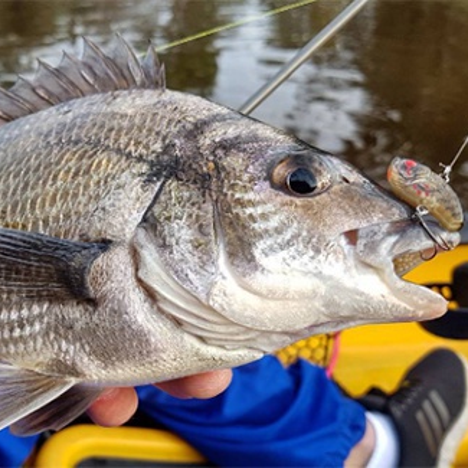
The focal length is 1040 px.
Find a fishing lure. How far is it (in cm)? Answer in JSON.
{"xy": [425, 192], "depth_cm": 39.6}
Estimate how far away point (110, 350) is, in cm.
42.8
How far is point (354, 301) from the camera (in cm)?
39.9
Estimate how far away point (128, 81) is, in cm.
47.1
